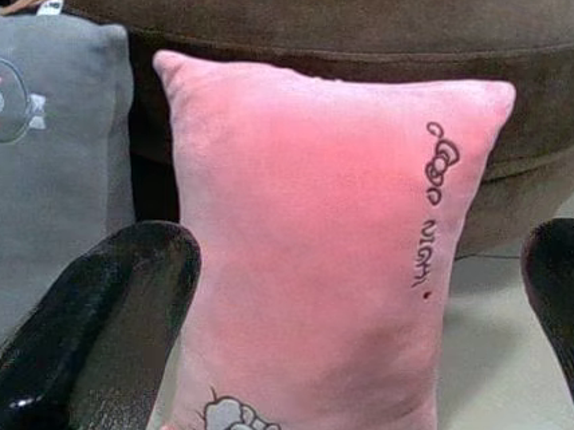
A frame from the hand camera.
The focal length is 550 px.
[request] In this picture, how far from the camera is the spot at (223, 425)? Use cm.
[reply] 51 centimetres
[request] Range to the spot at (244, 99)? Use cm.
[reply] 42 centimetres
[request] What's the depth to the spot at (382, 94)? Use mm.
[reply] 425 millimetres
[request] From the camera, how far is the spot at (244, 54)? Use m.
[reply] 0.48 metres
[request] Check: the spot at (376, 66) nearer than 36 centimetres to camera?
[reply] no
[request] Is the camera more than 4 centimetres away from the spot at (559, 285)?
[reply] yes
